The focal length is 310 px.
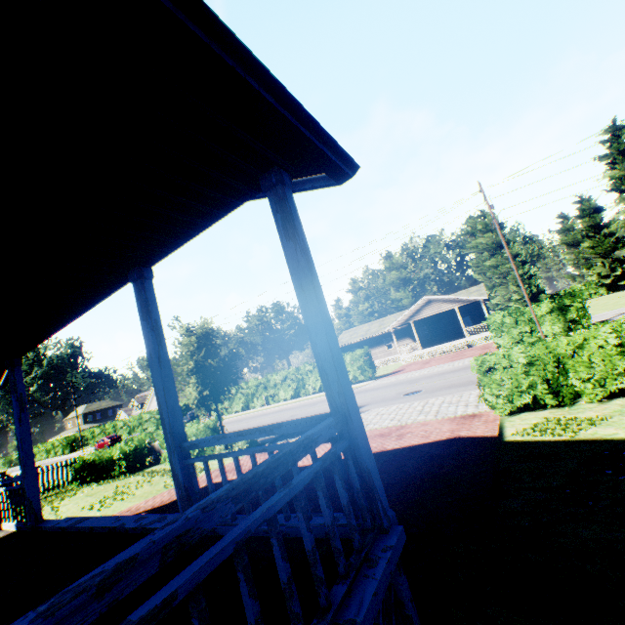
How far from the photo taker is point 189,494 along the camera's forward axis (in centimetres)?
387

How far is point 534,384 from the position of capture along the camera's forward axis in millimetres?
8695

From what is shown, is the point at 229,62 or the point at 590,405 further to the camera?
the point at 590,405

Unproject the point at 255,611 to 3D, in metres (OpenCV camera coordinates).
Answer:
(-0.27, 1.42, 1.48)

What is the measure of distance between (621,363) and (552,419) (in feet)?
7.57

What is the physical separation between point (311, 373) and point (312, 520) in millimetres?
29545

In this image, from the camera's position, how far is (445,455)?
6.70 meters

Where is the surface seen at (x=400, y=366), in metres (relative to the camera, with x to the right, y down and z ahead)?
(9.84, 6.03, 34.78)

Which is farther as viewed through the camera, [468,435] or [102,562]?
[468,435]

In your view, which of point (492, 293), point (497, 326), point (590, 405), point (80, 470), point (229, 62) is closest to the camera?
point (229, 62)

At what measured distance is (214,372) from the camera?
1503 cm

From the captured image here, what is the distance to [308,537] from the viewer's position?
6.31 feet

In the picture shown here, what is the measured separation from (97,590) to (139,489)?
12.8 m

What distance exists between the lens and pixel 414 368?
2877cm

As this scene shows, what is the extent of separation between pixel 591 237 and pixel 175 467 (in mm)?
73004

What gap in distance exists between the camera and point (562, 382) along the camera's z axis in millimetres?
8398

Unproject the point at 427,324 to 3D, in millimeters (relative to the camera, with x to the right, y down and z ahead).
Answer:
(14710, 1565, 40062)

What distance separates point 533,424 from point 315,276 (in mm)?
7613

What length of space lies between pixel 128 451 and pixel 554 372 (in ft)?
65.1

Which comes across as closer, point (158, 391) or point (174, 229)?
point (174, 229)

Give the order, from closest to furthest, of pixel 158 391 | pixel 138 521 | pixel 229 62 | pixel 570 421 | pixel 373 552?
1. pixel 229 62
2. pixel 373 552
3. pixel 158 391
4. pixel 138 521
5. pixel 570 421

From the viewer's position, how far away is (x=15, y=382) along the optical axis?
21.8 ft

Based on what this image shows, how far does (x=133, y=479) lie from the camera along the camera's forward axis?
13.0 meters
